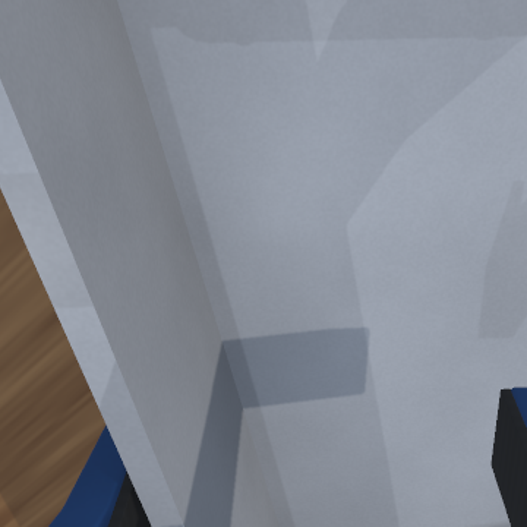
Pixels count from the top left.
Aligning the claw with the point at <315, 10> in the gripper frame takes 0.2 cm left and 7.4 cm up.
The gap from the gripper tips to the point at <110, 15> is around 8.5 cm.
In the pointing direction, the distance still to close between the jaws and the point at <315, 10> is 2.4 cm.
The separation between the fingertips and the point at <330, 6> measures 7.9 cm.
